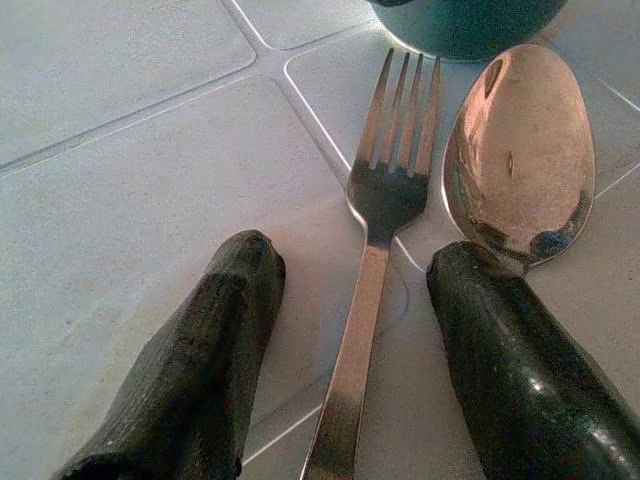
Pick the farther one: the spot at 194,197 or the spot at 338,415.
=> The spot at 194,197, it's more distant.
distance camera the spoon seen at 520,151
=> 109 mm, roughly.
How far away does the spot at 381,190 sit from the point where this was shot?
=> Looks like 113 mm.
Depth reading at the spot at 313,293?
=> 99 mm or so.
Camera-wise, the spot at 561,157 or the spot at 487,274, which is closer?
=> The spot at 487,274 is in front.
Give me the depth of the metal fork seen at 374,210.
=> 110 mm from the camera.
